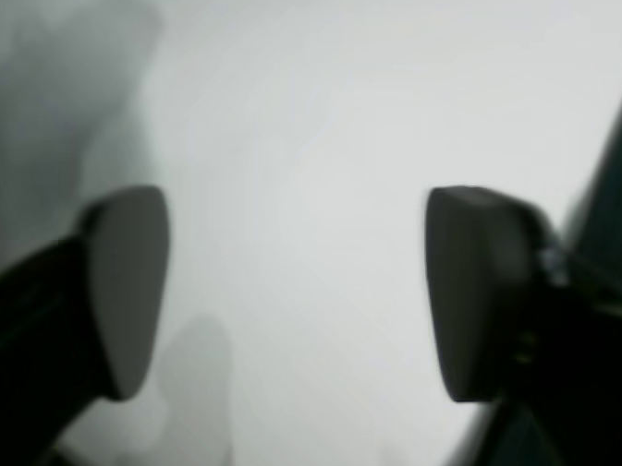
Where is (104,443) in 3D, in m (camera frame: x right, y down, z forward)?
(-0.102, 0.104, 0.248)

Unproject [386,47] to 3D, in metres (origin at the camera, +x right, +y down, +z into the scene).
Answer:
(0.045, -0.110, 0.297)

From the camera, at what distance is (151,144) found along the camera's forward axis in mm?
287

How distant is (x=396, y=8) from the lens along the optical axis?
0.303 meters

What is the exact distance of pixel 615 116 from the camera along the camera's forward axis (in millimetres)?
280

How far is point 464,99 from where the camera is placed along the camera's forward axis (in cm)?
28.7

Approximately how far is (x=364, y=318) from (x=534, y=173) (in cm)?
12.3

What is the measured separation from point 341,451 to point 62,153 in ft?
0.727

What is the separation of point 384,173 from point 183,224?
0.114 metres

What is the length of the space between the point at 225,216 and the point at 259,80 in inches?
3.34

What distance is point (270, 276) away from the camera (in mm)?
270

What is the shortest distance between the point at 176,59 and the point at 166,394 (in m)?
0.192

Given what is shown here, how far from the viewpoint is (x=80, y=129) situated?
288mm

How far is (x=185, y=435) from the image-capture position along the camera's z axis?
0.249 metres

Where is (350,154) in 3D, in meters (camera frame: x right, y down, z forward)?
(0.022, -0.044, 0.283)

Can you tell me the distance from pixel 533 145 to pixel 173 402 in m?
0.236

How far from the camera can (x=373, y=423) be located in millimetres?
248

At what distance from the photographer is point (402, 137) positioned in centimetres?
28.4
